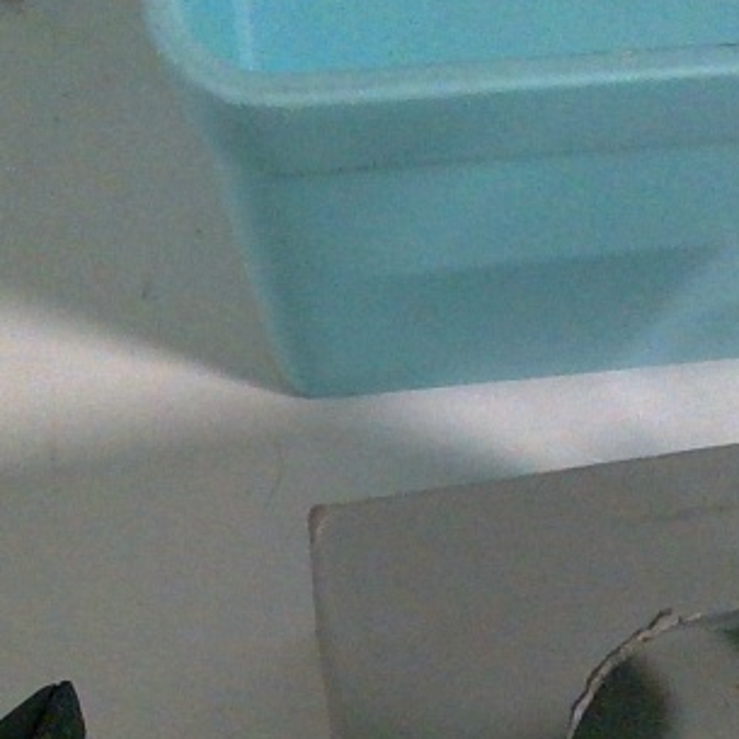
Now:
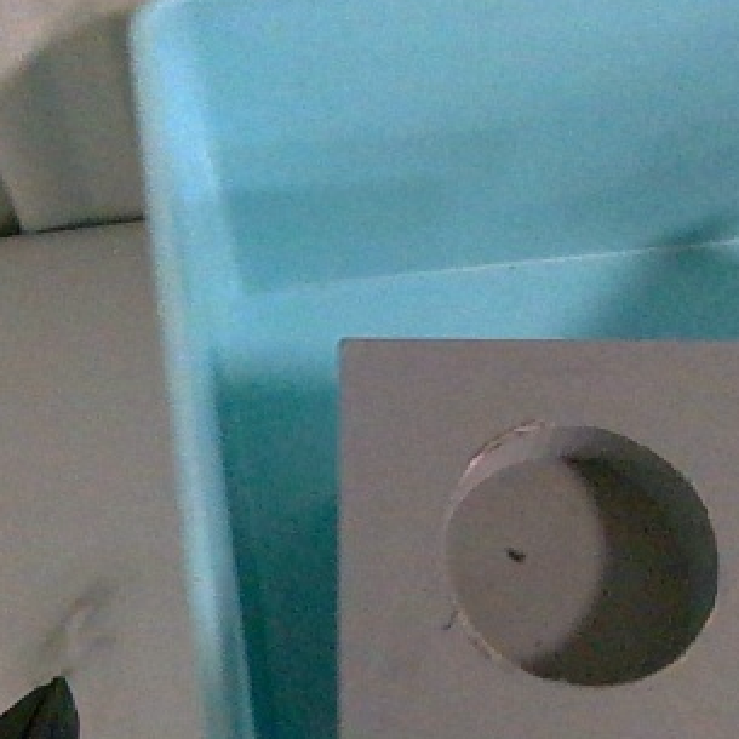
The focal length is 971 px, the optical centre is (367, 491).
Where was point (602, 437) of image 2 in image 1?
moved
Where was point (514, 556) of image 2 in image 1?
moved
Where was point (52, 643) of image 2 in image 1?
out of view
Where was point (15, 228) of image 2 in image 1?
out of view
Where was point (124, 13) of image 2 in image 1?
out of view
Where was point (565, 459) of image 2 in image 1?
moved
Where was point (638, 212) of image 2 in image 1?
out of view
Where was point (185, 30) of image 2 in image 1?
out of view
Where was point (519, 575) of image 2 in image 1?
moved
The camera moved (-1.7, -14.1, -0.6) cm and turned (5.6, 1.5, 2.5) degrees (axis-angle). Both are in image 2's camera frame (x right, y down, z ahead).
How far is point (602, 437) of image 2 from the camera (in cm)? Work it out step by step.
In image 1: it moved, so can't triangulate
Estimated depth ≈ 18.7 cm
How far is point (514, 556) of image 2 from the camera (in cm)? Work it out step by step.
In image 1: it moved, so can't triangulate
Estimated depth ≈ 18.3 cm
